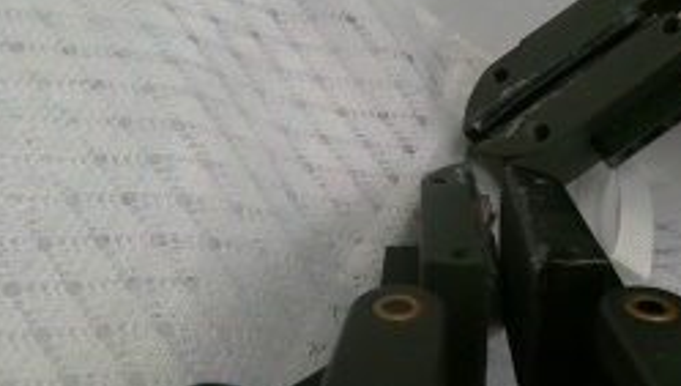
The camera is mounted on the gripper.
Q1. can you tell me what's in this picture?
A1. a close-up of white knitted fabric with rows of small holes, with black gripper parts on the right side and another black mechanical piece above them.

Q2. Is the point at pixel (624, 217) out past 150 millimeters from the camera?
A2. no

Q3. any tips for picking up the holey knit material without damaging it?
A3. pinch a fold gently and lift slowly so the loops don't snag.

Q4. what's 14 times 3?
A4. 42

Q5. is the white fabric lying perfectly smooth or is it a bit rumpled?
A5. a bit rumpled

